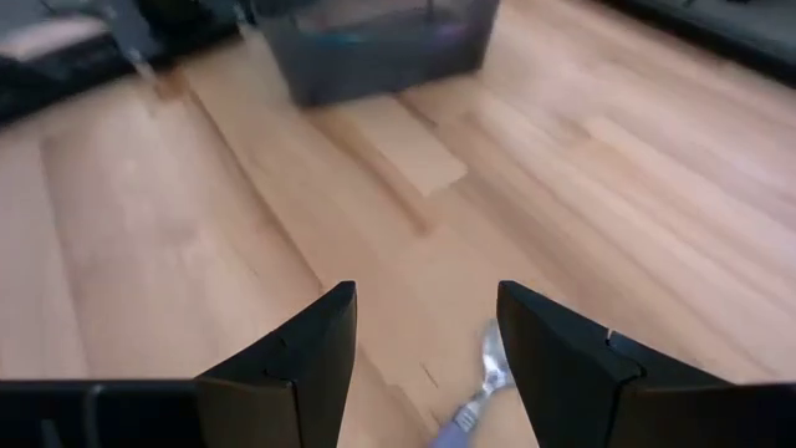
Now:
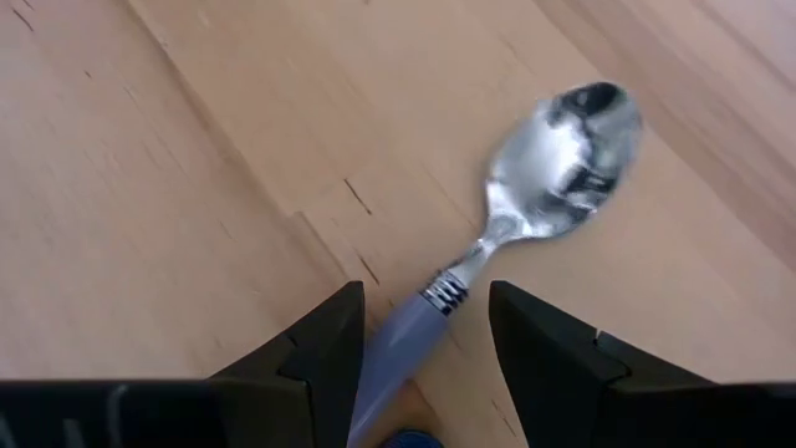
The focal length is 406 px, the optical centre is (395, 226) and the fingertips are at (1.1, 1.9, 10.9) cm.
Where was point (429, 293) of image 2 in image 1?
[457, 420]
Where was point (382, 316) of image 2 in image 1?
[433, 437]
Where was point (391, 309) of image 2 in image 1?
[437, 432]
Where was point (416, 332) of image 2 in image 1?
[452, 445]
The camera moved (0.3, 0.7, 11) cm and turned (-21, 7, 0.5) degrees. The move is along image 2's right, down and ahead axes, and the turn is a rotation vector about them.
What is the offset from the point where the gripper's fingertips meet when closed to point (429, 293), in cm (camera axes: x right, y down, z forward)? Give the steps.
Match in image 1: (457, 420)
Lens distortion: too large to triangulate
Estimated depth ~ 11.2 cm
Right of the camera = (x - centre x) * depth / focal length = (429 - 395) * 11.2 / 406 = 0.9 cm
Down from the camera = (y - centre y) * depth / focal length = (293 - 226) * 11.2 / 406 = 1.8 cm
From the fingertips = (right, down, depth) - fingertips = (0.9, 1.8, 11.2) - (1.1, 1.9, 10.9) = (-0.2, -0.1, 0.3) cm
Is that point where the fingertips would close? yes
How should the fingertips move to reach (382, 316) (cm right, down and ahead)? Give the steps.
Match in image 1: (433, 437)
Lens distortion: too large to triangulate
Estimated depth ~ 11.5 cm
Right of the camera = (x - centre x) * depth / focal length = (382 - 395) * 11.5 / 406 = -0.4 cm
Down from the camera = (y - centre y) * depth / focal length = (316 - 226) * 11.5 / 406 = 2.5 cm
From the fingertips = (right, down, depth) - fingertips = (-0.4, 2.5, 11.5) - (1.1, 1.9, 10.9) = (-1.5, 0.6, 0.6) cm
Is that point where the fingertips would close? yes
